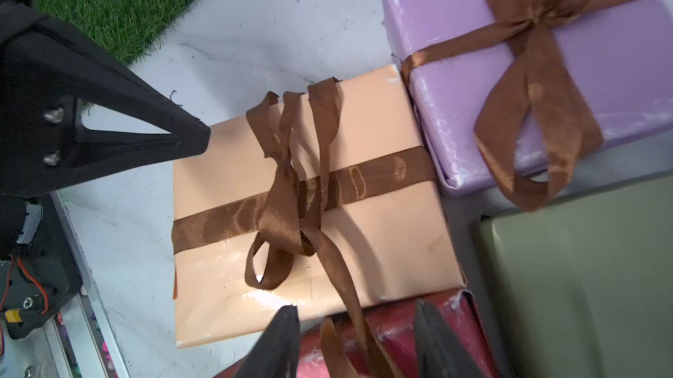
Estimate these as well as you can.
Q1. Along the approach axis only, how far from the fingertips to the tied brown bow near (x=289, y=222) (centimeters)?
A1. approximately 5.0 centimeters

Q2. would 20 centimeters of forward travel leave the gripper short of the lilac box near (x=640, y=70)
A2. no

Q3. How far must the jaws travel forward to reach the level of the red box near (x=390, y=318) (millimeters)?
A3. approximately 28 millimeters

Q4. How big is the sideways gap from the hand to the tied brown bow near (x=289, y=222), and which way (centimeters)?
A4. 3.3 centimeters left

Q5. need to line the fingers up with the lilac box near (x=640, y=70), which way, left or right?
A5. right

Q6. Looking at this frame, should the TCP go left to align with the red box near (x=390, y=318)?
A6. no

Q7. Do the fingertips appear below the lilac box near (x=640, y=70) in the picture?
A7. yes

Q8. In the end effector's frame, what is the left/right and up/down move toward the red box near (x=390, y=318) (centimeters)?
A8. 1.7 centimeters right / 3.9 centimeters down

